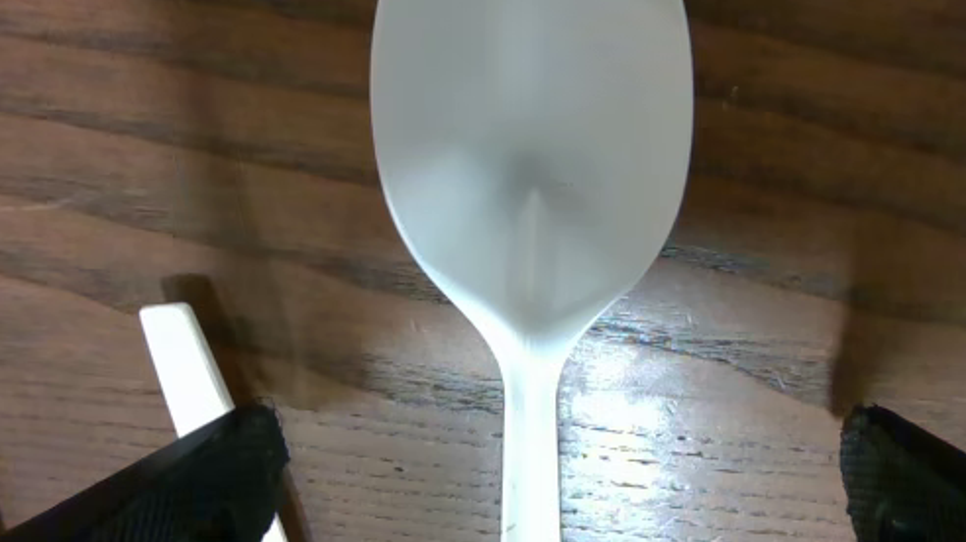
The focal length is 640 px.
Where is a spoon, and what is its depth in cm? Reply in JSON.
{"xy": [531, 116], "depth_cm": 8.0}
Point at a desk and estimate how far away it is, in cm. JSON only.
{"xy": [943, 95], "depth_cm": 8.2}
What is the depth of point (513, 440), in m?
0.103
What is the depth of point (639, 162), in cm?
8.1
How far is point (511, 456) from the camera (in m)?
0.104
